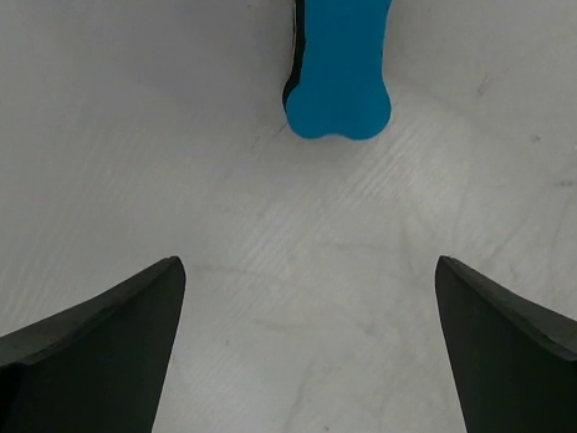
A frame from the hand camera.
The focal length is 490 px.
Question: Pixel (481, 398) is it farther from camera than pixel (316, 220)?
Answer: No

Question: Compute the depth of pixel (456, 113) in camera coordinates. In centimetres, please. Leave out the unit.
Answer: 19.9

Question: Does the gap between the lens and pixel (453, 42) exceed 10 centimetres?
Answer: Yes

